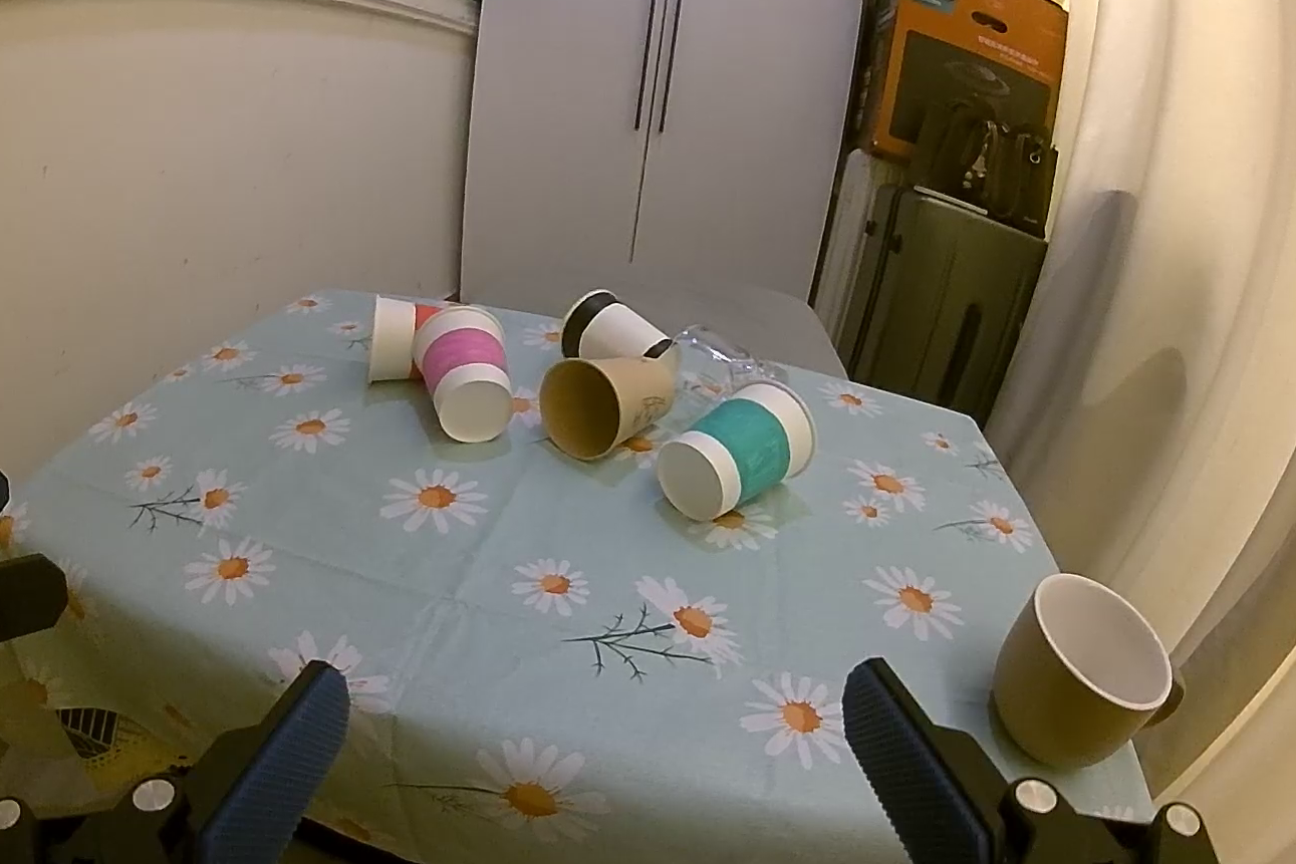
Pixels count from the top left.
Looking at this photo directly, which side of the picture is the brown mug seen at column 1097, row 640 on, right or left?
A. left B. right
B.
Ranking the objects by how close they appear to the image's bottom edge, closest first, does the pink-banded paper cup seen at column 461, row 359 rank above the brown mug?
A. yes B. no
B.
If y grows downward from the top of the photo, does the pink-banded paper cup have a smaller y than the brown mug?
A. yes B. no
A.
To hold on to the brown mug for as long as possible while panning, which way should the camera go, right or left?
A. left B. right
B.
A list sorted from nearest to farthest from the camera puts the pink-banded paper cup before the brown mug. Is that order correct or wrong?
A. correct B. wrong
B.
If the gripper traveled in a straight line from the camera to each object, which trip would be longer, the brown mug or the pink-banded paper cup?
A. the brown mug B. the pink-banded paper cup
B.
